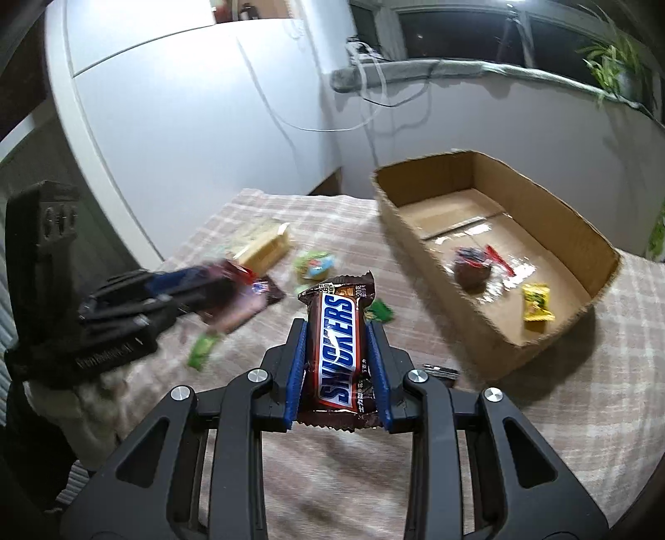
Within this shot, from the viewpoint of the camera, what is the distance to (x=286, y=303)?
254 mm

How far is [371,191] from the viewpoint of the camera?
82.2 cm

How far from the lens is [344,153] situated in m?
0.773

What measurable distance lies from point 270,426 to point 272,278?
0.753 feet

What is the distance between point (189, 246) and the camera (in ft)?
1.269

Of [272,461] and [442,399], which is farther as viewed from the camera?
[272,461]

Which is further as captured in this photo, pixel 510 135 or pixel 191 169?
pixel 510 135

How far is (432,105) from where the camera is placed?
52.6cm

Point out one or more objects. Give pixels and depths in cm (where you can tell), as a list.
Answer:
- open cardboard box (437, 244)
- yellow sweet (537, 307): 16.1 cm

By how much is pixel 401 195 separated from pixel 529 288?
197mm

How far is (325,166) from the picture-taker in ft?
2.446

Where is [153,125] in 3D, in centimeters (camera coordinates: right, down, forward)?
(-30.5, -23.1, 30.6)

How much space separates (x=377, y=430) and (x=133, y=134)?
498 millimetres

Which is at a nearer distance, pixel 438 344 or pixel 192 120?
pixel 438 344

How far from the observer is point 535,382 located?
0.134m

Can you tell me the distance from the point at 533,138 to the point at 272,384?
2.307ft

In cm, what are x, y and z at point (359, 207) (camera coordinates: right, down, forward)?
(3.6, -7.7, 35.3)

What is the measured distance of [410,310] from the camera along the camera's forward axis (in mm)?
215
